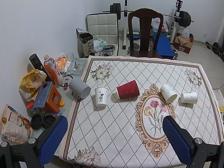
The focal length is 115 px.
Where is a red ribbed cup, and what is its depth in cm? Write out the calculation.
Location: (128, 89)
Endpoints: (117, 94), (138, 87)
Apparent size = √((138 - 117)² + (94 - 87)²) = 22 px
Actual size ≈ 11.1 cm
Distance = focal length × actual size / apparent size = 115 × 11.1 / 22 = 58.0 cm
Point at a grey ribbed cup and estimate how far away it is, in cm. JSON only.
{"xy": [80, 88], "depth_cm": 57.3}
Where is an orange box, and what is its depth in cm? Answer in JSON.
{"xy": [52, 99], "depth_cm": 52.1}
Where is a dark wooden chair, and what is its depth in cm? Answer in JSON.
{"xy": [144, 32], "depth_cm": 123.9}
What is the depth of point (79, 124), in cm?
52.5
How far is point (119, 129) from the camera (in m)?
0.50
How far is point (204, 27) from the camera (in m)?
1.92
